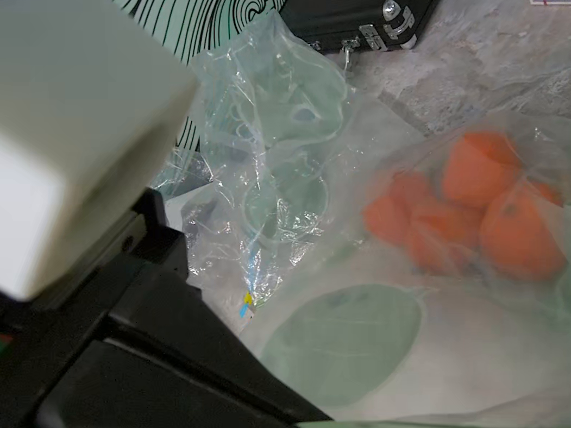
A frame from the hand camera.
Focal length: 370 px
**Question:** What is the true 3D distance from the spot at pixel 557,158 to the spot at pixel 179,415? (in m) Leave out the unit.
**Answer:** 0.334

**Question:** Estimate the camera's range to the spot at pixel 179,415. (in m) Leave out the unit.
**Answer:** 0.097

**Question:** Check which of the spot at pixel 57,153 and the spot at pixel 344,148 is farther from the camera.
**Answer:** spot at pixel 344,148

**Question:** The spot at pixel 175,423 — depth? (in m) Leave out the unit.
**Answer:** 0.096

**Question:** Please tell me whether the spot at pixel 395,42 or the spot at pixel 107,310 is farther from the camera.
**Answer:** spot at pixel 395,42

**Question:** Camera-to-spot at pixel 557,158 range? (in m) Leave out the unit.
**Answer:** 0.284

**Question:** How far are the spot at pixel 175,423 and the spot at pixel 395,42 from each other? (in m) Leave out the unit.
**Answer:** 0.508

